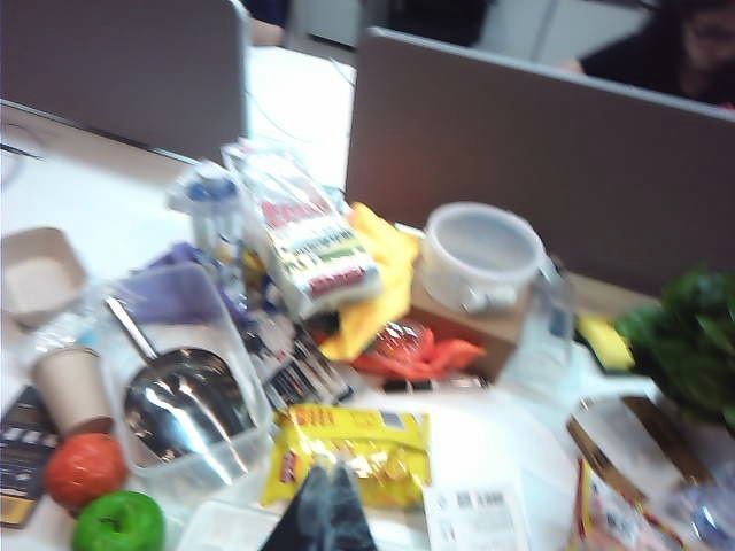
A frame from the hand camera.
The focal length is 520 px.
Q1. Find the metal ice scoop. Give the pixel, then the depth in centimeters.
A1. (183, 401), 60.8 centimetres

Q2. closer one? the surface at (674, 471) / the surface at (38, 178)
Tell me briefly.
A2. The surface at (674, 471), I think.

